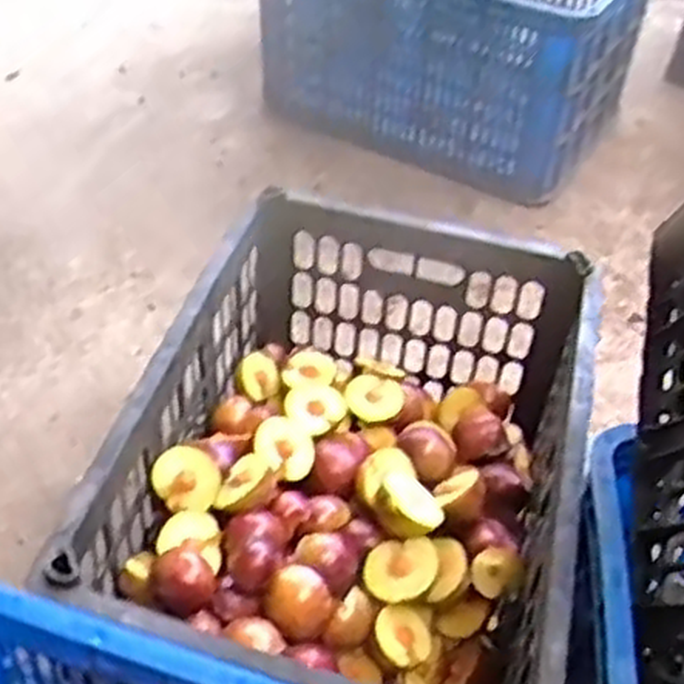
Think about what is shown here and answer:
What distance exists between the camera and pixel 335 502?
0.856 m

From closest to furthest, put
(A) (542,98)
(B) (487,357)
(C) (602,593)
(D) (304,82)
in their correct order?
(C) (602,593) → (B) (487,357) → (A) (542,98) → (D) (304,82)

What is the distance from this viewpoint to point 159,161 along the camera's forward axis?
59.21 inches

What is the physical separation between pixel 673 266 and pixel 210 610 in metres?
0.451

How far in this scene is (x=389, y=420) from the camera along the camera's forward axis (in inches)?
37.22

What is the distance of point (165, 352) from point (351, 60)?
2.787 ft

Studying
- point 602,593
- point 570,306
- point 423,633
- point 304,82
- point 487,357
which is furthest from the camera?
point 304,82

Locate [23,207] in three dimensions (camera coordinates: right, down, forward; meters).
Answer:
(-0.483, -0.204, 1.416)

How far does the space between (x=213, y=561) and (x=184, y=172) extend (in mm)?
845

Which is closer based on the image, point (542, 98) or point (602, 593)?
point (602, 593)

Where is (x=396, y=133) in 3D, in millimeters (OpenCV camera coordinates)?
(86, -335, 1518)

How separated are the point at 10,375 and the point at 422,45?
749 mm

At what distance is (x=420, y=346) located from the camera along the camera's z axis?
1.056 m

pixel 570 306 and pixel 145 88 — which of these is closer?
pixel 570 306

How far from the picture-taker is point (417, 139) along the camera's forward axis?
1503mm

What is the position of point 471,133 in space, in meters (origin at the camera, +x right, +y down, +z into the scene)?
(0.197, -0.317, 1.443)

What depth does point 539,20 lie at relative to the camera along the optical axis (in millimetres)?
1266

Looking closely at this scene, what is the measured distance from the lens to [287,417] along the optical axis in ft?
2.906

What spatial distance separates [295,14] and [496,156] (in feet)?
1.280

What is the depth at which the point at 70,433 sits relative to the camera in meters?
1.115

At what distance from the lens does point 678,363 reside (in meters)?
0.708

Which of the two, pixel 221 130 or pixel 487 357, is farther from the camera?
pixel 221 130

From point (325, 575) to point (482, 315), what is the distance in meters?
0.346
